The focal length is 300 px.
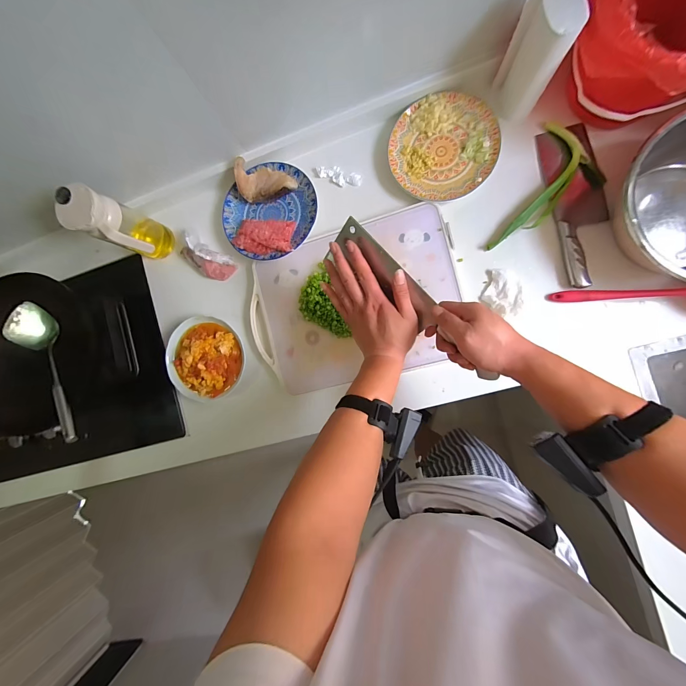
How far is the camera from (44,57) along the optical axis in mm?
652

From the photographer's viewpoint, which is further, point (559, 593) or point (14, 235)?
point (14, 235)

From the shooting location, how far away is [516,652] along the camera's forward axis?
206mm

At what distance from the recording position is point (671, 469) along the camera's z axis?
10.76 inches

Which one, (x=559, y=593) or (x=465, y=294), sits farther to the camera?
(x=465, y=294)

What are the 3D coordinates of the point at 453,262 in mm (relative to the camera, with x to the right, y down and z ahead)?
(218, -160, 583)

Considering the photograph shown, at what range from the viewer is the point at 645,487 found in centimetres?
29.4

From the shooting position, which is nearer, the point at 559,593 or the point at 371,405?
the point at 559,593

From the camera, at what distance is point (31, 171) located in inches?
26.46

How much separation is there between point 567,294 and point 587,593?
46.0 cm

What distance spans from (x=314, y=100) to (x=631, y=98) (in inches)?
21.86

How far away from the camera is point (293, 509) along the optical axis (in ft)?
0.99

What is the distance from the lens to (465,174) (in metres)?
0.58

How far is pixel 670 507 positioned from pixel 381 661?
300mm

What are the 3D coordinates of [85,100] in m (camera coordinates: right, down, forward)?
(-0.623, -0.587, 0.715)

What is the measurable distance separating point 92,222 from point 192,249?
165 millimetres

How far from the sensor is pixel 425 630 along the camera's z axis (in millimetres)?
229

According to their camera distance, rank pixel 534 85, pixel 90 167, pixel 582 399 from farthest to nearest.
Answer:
1. pixel 90 167
2. pixel 534 85
3. pixel 582 399

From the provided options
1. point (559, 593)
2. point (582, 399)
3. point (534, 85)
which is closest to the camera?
point (559, 593)

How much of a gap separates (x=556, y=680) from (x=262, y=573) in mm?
225

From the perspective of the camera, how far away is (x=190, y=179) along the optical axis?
830 millimetres

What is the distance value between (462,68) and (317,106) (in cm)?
28.5

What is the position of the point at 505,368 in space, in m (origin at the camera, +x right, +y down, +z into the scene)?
(0.197, 0.031, 0.359)
